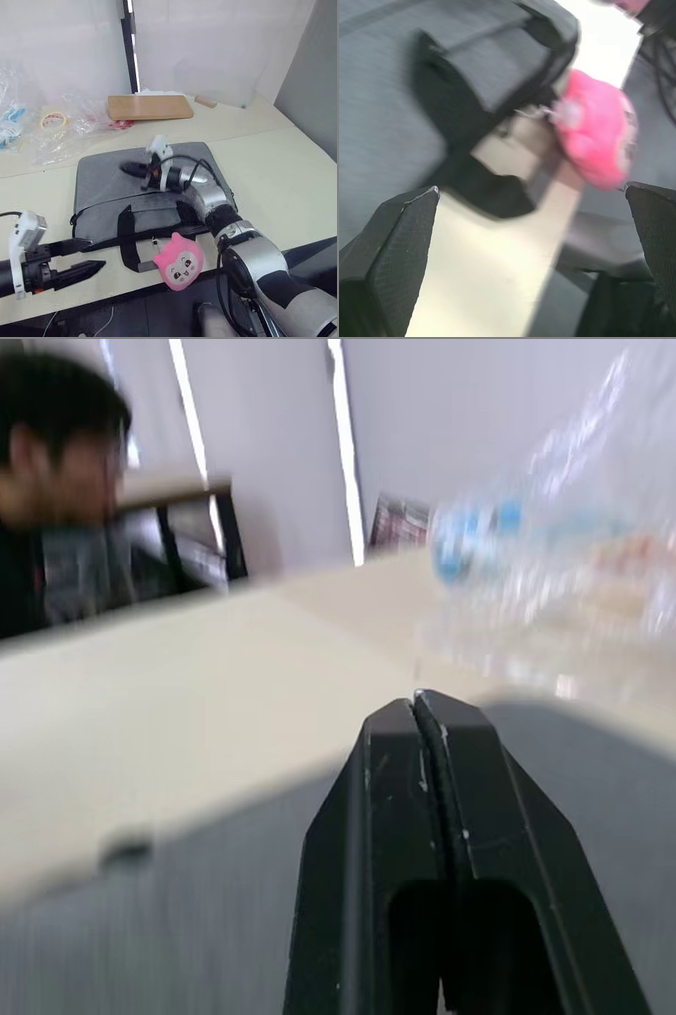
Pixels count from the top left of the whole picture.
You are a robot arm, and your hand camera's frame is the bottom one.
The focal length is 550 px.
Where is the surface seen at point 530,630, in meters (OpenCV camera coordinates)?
(0.140, -0.034, 0.398)

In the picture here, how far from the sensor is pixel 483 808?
0.063m

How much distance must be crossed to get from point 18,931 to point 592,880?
0.241m

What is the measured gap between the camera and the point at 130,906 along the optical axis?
0.752 feet

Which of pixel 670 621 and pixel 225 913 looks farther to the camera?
pixel 670 621

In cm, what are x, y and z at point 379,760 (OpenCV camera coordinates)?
(0.5, 1.1, 7.0)

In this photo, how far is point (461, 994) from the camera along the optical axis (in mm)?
61

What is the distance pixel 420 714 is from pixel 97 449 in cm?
102.4

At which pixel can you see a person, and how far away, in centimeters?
(10, 496), 89.6 centimeters

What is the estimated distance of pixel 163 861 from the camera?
0.251 meters

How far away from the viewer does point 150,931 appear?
21.6 centimetres

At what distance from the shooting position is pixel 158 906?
0.227m

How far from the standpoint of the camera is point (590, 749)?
0.293 meters

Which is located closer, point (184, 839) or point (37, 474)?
point (184, 839)

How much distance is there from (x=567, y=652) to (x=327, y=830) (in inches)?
13.72

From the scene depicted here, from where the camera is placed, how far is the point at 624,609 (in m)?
0.364

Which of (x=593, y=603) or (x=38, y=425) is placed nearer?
(x=593, y=603)

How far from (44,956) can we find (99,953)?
2.1 cm
